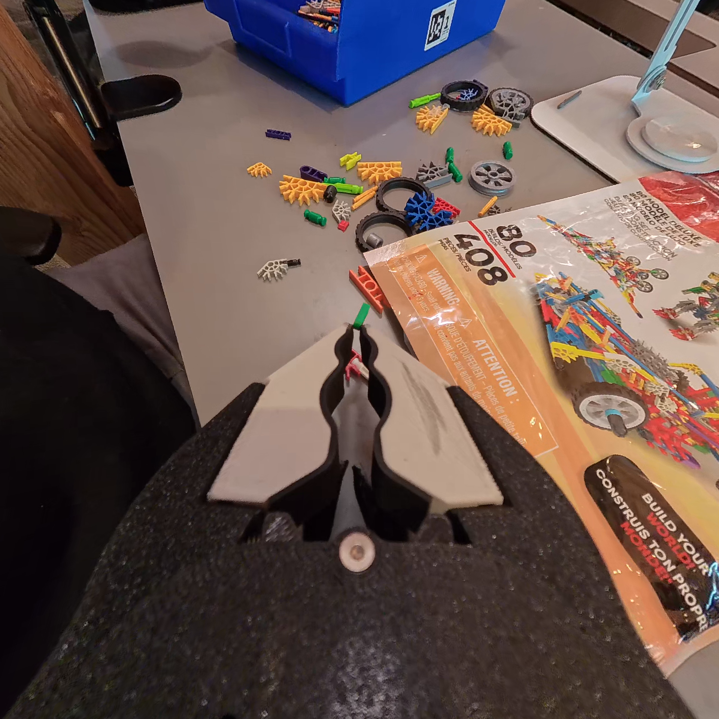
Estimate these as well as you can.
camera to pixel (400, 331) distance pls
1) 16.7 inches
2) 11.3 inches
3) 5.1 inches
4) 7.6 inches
4) 7.6 inches

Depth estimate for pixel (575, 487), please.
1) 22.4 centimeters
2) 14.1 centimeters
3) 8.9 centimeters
2) 14.1 centimeters

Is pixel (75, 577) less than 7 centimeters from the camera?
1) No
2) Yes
1) No

